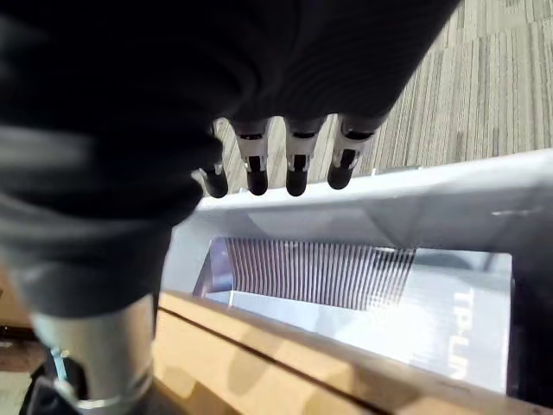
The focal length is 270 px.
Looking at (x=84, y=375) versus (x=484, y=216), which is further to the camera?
(x=484, y=216)

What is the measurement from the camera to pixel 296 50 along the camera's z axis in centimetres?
6.5

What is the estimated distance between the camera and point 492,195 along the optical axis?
6.42 inches

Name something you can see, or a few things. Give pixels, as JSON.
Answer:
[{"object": "flat silver-grey carton", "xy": [448, 307]}]

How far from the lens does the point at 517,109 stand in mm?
574

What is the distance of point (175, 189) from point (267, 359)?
128 millimetres

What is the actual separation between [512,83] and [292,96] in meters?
0.782

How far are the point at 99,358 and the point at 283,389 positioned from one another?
102mm

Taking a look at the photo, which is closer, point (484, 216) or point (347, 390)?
point (347, 390)

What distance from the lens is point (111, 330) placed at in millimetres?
69

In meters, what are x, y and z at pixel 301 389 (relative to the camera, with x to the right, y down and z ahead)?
(0.019, 0.084, 0.137)

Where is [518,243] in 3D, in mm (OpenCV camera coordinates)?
(163, 14, 177)

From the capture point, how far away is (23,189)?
0.051m

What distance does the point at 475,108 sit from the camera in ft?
2.058

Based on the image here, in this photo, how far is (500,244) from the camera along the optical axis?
18.3cm

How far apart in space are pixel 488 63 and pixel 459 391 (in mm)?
804

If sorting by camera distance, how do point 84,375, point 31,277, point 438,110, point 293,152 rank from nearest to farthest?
point 31,277 → point 84,375 → point 293,152 → point 438,110

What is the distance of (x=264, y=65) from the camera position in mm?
64
